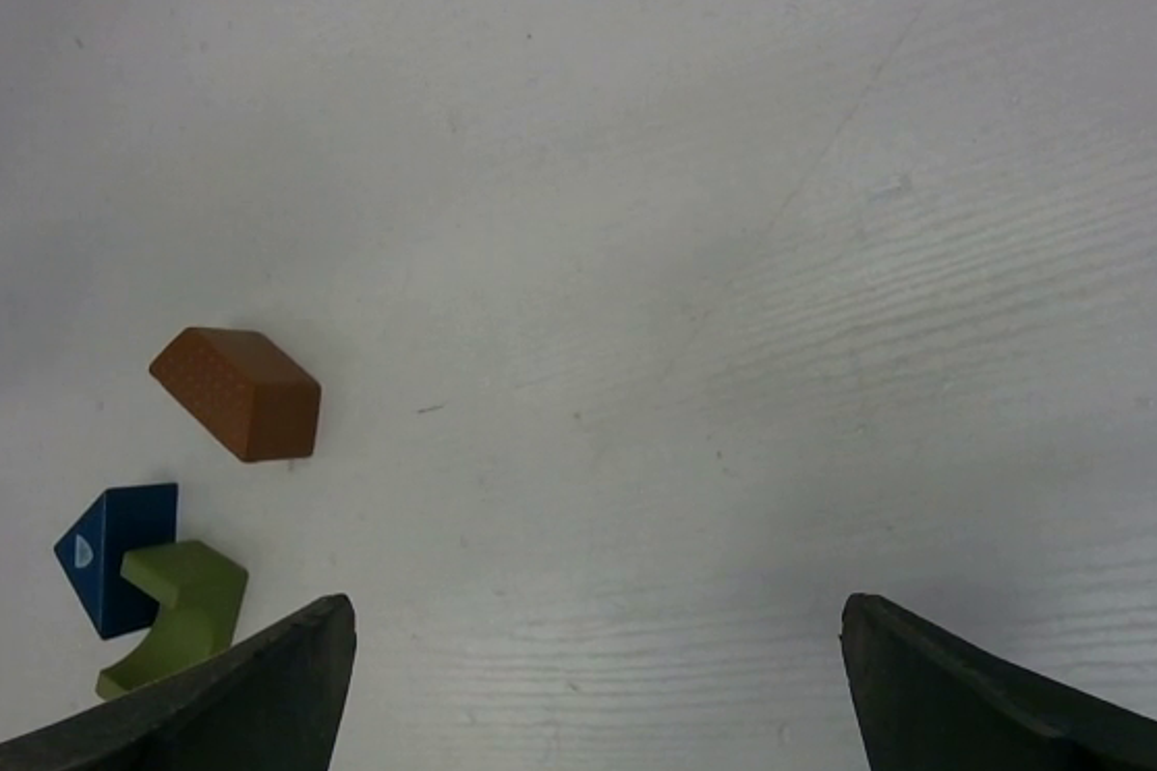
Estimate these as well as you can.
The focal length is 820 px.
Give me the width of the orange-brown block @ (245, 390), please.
About 35mm across.

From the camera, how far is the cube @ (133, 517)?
291mm from the camera.

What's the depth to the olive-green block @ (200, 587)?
About 281mm from the camera.

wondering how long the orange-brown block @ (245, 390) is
Somewhere around 54mm.

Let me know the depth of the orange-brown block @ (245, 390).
About 249mm from the camera.

